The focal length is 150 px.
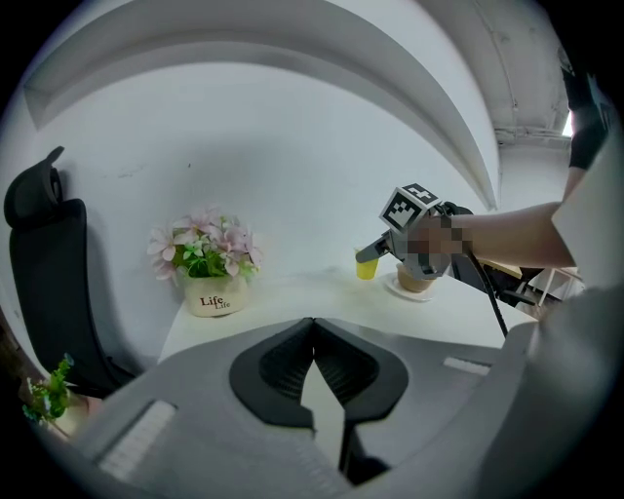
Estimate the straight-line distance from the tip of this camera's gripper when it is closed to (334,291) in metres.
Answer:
0.250

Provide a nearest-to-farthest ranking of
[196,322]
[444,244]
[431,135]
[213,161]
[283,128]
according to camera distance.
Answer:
[444,244] → [196,322] → [213,161] → [283,128] → [431,135]

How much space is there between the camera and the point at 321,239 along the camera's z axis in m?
0.418

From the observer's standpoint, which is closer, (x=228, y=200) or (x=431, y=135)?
(x=228, y=200)

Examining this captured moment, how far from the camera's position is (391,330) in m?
0.230

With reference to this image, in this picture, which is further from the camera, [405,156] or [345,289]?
[405,156]

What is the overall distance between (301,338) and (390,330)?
0.746 feet

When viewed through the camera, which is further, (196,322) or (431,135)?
(431,135)

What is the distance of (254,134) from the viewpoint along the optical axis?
0.891 feet

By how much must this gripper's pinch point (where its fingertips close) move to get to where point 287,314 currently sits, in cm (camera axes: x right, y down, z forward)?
(-5.6, 7.7, 15.8)

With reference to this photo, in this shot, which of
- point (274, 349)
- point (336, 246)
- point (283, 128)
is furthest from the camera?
point (336, 246)

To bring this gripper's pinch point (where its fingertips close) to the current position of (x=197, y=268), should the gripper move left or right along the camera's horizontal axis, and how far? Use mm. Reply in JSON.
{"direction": "left", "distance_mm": 195}

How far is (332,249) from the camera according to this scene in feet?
1.460

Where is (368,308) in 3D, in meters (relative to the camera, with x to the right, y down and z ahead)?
(0.121, 0.133, 0.292)

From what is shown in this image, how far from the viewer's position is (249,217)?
325 mm

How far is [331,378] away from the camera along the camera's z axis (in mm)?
81

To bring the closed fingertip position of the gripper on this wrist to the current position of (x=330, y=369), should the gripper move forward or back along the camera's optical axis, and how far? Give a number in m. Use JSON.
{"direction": "back", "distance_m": 0.027}

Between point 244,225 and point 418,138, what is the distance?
2.511 ft

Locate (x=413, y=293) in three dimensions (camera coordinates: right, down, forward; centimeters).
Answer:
(26.2, 12.1, 32.6)

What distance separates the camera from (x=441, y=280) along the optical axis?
0.405m

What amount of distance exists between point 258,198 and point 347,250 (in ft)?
1.011

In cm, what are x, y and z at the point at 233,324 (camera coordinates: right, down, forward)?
(-14.0, 13.8, 22.7)

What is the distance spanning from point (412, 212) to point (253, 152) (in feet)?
1.119

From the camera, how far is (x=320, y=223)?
0.403 meters

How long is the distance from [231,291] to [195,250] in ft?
0.342

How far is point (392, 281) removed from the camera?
0.385m

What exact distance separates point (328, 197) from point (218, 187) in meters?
0.272
